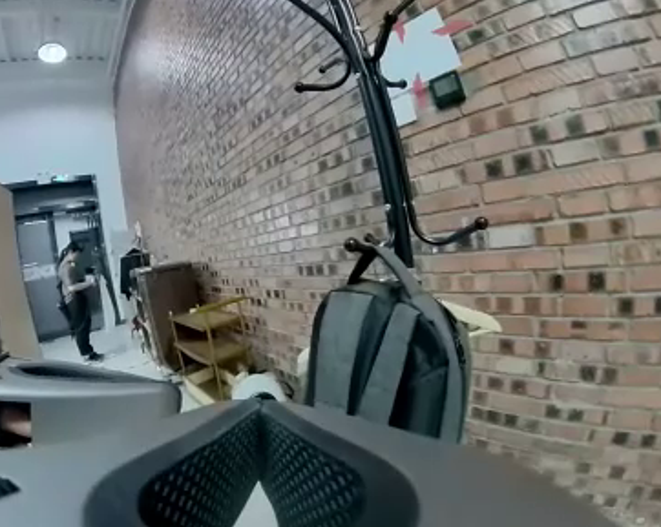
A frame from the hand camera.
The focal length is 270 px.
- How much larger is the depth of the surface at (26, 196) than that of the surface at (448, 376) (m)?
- about 2.71 metres
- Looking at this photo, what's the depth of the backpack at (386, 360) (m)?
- about 0.39 metres
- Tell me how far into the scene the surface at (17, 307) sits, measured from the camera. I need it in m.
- about 1.03 metres
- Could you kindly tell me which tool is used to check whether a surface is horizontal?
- A spirit level
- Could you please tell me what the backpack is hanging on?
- A black coat rack
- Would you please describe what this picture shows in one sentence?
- A grey backpack hangs from a black coat rack beside a brick wall, with a wooden-shelved cart further back and a person standing near a doorway.
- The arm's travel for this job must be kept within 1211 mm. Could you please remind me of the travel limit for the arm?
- 1211 mm
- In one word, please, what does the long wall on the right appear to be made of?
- Brick
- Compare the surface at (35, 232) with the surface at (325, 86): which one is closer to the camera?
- the surface at (325, 86)
